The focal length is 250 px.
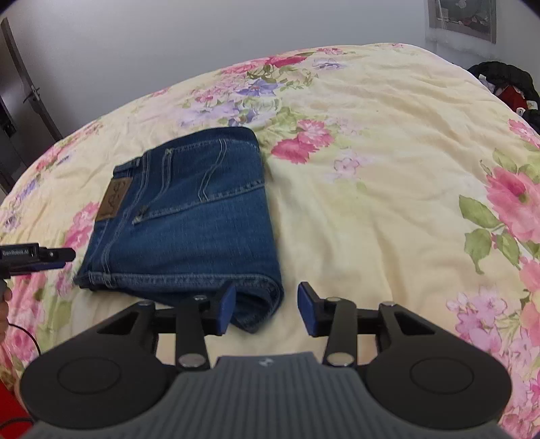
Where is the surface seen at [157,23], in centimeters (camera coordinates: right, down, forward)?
(-78.8, -147.1, 124.9)

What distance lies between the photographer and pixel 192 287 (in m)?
0.200

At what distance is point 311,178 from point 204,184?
0.125m

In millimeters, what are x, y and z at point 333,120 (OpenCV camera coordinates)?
(105, -166, 361)

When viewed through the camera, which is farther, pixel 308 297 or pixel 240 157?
pixel 240 157

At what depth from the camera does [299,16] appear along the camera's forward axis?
126.1 cm

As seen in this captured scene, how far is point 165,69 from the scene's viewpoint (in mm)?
1560

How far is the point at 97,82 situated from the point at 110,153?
1.851m

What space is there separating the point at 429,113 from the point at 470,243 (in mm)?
250

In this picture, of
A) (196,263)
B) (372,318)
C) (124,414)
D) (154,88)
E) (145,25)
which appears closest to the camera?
(124,414)

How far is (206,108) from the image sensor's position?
495mm

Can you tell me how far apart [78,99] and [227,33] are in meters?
1.508

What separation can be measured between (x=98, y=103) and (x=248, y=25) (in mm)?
1480

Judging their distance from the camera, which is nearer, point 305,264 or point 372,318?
point 372,318

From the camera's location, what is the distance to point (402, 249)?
20.0 centimetres

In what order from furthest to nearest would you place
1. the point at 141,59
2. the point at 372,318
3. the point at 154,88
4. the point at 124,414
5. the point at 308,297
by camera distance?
the point at 154,88, the point at 141,59, the point at 308,297, the point at 372,318, the point at 124,414

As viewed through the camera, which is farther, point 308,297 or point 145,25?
point 145,25

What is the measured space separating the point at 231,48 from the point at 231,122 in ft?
4.921

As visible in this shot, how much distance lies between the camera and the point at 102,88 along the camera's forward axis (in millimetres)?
1605

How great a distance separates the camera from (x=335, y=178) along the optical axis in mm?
280

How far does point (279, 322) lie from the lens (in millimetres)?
188

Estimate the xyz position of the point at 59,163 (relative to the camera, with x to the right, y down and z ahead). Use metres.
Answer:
(-0.671, -0.205, 0.594)

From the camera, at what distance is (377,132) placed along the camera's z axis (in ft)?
1.056
